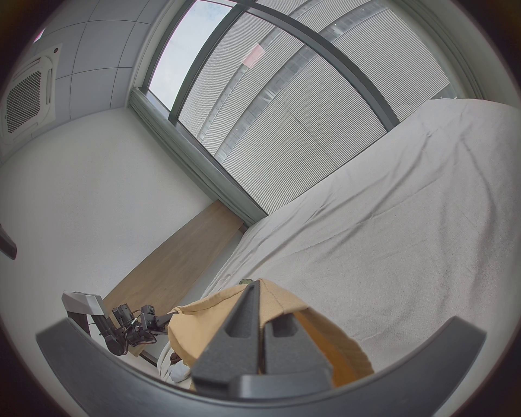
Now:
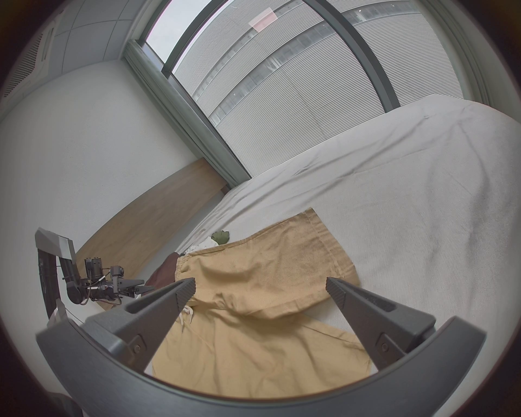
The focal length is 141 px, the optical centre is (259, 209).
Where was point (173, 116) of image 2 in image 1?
[185, 162]
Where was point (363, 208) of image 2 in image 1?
[385, 259]
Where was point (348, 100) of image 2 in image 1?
[349, 126]
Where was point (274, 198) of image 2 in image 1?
[297, 244]
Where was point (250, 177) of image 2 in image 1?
[266, 214]
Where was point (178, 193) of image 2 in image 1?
[198, 238]
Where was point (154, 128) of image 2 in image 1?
[168, 176]
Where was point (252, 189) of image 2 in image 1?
[272, 231]
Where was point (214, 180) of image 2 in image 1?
[231, 221]
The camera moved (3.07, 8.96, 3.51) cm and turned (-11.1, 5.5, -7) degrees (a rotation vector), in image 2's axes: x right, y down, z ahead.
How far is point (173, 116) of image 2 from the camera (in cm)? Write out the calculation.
In image 1: (185, 162)
Lens distortion: too large to triangulate
Depth: about 113.0 cm
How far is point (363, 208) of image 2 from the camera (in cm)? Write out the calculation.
In image 1: (385, 259)
Lens distortion: too large to triangulate
Depth: about 23.8 cm
